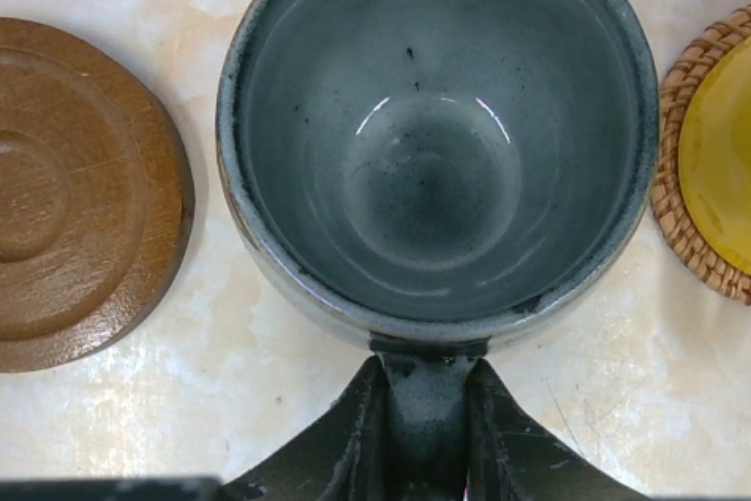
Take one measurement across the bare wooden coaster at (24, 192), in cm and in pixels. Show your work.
Real size ≈ 10.5 cm
Edge pixels: (53, 27), (53, 365)
Apparent size = 365 - 27 = 338 px
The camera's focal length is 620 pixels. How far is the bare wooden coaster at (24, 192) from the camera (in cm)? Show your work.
Depth = focal length · real size / apparent size = 620 · 10.5 / 338 = 19.3 cm
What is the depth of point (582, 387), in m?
0.212
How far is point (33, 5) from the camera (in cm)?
19.7
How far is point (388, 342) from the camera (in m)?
0.114
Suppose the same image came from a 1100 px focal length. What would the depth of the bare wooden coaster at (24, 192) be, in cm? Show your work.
Depth = focal length · real size / apparent size = 1100 · 10.5 / 338 = 34.2 cm
